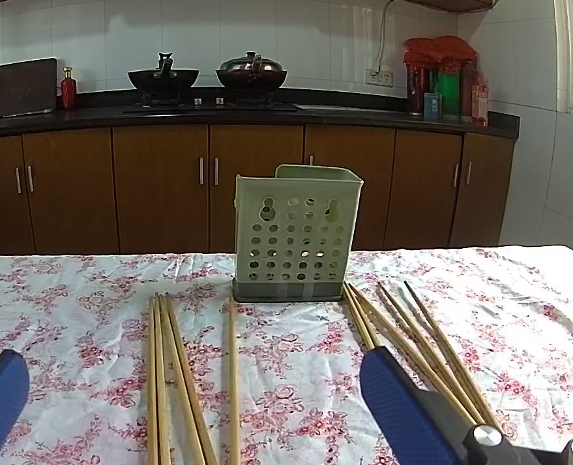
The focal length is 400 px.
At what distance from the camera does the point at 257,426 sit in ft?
0.898

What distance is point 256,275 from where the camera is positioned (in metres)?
0.441

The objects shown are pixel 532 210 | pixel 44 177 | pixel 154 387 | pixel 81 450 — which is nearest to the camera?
pixel 81 450

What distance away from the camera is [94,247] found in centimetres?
152.2

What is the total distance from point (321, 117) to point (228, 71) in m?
0.461

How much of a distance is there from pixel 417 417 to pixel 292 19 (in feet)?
7.179

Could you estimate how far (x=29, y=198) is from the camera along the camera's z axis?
1.383m

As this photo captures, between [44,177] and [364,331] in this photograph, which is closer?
[364,331]

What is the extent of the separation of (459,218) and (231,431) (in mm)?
1873

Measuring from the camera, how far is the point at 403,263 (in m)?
0.587

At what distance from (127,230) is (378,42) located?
1695 mm

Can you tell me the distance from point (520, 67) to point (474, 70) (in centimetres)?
32.0

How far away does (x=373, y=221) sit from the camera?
5.831ft

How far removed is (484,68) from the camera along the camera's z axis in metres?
1.985

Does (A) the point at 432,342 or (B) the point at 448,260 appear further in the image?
(B) the point at 448,260

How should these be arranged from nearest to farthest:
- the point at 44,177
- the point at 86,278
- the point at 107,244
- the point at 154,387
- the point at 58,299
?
the point at 154,387, the point at 58,299, the point at 86,278, the point at 44,177, the point at 107,244

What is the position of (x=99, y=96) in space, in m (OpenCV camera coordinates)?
(-0.930, -0.719, 1.813)

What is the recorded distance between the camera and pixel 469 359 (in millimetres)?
367

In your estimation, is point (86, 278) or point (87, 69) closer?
point (86, 278)

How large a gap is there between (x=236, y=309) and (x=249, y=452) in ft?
0.639

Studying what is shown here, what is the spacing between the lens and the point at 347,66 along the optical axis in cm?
208.2

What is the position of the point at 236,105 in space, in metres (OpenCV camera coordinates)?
(-0.197, -0.547, 1.655)

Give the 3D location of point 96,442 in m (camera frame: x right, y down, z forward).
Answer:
(-0.126, 0.149, 0.229)
